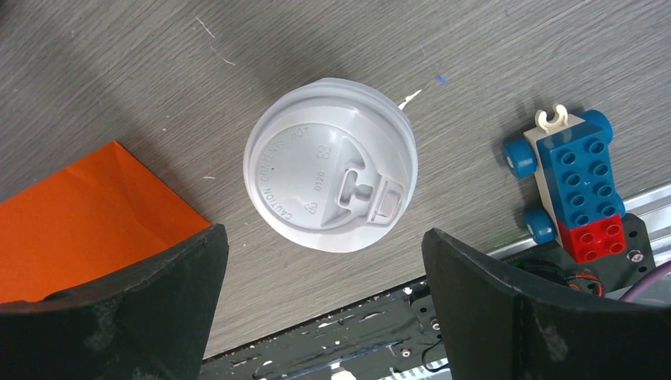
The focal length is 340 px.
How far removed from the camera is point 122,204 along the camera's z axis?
24.3 cm

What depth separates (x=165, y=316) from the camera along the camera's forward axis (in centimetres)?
9.4

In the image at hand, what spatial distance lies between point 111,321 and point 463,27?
244 mm

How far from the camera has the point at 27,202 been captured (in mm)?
197

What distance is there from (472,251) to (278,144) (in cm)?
9.4

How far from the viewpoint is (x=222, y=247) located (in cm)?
14.5

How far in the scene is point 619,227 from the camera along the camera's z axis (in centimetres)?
23.6

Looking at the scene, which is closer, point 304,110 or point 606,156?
point 304,110

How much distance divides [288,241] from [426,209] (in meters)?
0.124

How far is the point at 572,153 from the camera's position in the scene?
205 mm

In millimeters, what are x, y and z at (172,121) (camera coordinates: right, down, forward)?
(-125, -57, 267)

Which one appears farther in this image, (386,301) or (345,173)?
(386,301)

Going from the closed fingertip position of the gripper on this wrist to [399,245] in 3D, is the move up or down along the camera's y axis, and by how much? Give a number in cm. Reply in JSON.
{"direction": "down", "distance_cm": 2.8}

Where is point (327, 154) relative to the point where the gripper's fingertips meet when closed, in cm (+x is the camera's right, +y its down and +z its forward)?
(0.1, -3.6, 1.0)

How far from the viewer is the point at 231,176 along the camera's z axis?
28.5 centimetres

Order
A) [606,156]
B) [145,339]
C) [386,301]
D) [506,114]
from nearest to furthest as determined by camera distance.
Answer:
1. [145,339]
2. [606,156]
3. [506,114]
4. [386,301]

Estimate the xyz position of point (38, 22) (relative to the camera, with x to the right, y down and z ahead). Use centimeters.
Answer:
(-20.8, -12.2, 24.0)

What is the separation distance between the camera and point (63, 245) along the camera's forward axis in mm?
200

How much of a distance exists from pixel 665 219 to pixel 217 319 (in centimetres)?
41.7

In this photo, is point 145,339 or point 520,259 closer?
point 145,339

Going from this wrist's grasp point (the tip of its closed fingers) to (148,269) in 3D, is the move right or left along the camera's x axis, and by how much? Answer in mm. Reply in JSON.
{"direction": "left", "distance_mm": 49}

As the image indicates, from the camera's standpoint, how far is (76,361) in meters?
0.062

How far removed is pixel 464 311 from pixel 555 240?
9.28 inches

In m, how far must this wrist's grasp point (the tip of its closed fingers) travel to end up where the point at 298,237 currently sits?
0.035

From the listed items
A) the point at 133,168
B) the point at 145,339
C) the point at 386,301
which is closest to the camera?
the point at 145,339

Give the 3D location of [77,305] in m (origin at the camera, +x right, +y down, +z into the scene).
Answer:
(-0.048, 0.021, 0.065)

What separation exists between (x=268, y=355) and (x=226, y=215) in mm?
181
